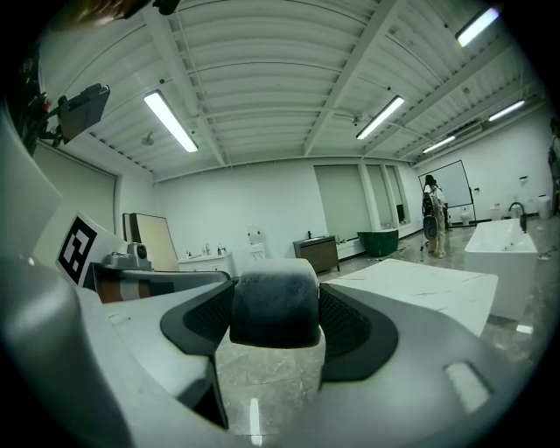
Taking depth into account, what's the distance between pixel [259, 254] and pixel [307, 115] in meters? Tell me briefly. Straight-line distance, pixel [259, 254] to pixel [307, 115]: 2.7 m.
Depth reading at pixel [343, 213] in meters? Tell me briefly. The estimated depth of pixel [343, 213] from the camera is 3.3 m.
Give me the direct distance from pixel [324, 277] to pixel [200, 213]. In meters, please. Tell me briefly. Measured in 3D, the distance from pixel [324, 277] to pixel [200, 213] is 2.9 m.
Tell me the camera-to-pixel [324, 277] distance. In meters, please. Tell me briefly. The depth of pixel [324, 277] is 2.3 m.
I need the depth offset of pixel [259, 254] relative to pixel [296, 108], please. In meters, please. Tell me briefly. Seen from the camera, pixel [259, 254] lies further off than pixel [296, 108] by about 0.8 m.
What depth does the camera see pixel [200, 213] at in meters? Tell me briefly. Pixel [200, 213] lies at roughly 2.7 m from the camera.
